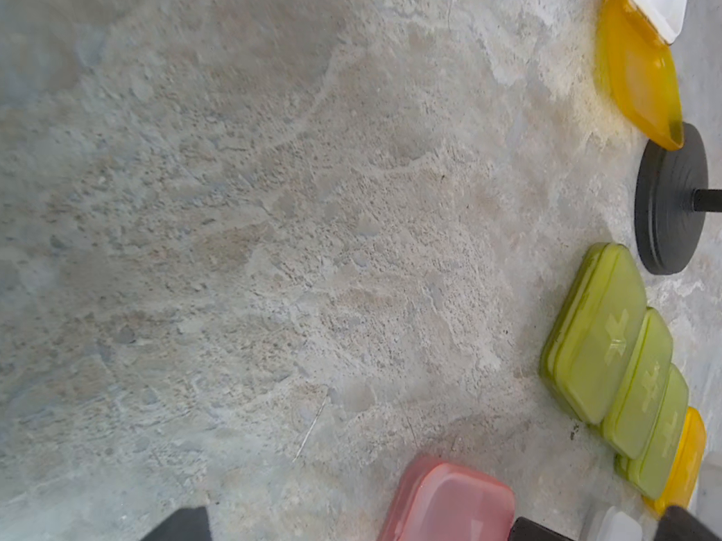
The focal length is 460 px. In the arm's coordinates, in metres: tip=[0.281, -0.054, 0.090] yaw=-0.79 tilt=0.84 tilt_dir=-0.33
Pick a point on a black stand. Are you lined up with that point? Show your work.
Black stand: pixel (673, 198)
Going straight down, the gripper lands at: (257, 402)
Error right in the picture ≈ 0.309 m
Error up in the picture ≈ 0.058 m
Picture right, in the arm's axes = (cos(yaw), sin(yaw)) = (cos(-0.79), sin(-0.79)) = (0.704, -0.710)
Picture up, in the arm's axes = (-sin(yaw), cos(yaw)) = (0.710, 0.704)
Move = error right × picture right + error up × picture up = 0.309 × (0.704, -0.710) + 0.058 × (0.710, 0.704) = (0.259, -0.179) m
Goal = tip + move = (0.281, -0.054) + (0.259, -0.179) = (0.540, -0.233) m
Distance to move = √(0.259² + (-0.179)²) = 0.315 m
Lined up (within 0.02 m)? 0.315 ≥ 0.02, so no
